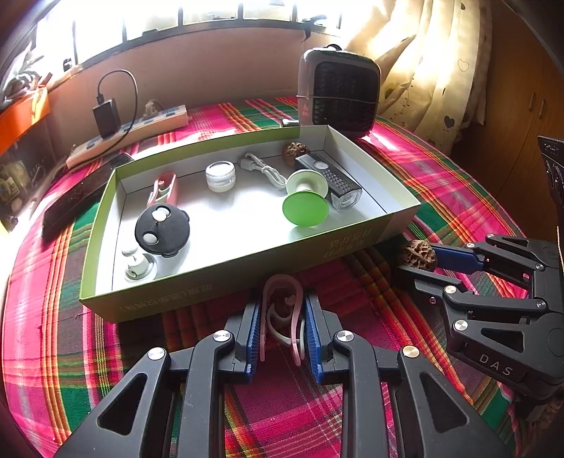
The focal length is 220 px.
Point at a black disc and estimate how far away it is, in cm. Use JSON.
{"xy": [162, 229], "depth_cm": 13.7}
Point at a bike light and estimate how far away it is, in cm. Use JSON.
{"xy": [330, 180], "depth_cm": 17.3}
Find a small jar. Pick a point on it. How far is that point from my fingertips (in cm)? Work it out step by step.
Where the fingertips would meet: pixel (281, 295), depth ≈ 13.1 cm
Small jar: pixel (220, 175), depth ≈ 17.8 cm
Ahead = object depth − fingertip depth = 17.8 − 13.1 = 4.7 cm
Right of the fingertips ≈ -5.3 cm
Down from the fingertips ≈ -9.0 cm
Total distance = √(ahead² + right² + down²) = √(4.7² + (-5.3)² + (-9.0)²) = 11.5 cm
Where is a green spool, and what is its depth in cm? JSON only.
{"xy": [306, 208], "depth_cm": 15.2}
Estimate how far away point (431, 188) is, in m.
0.226
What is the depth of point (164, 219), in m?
0.133
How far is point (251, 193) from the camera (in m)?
0.189
